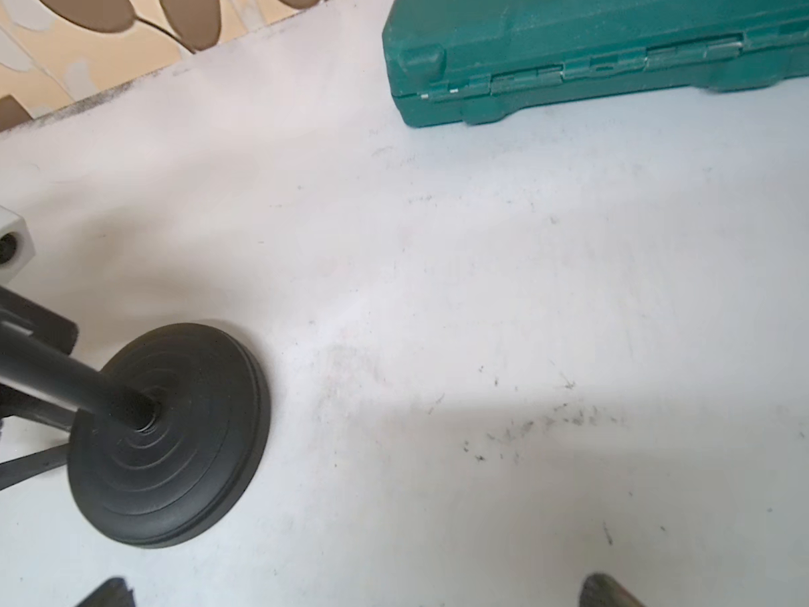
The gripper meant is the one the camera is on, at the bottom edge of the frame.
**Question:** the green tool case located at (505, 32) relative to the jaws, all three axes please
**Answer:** right 78 mm, up 121 mm, forward 212 mm

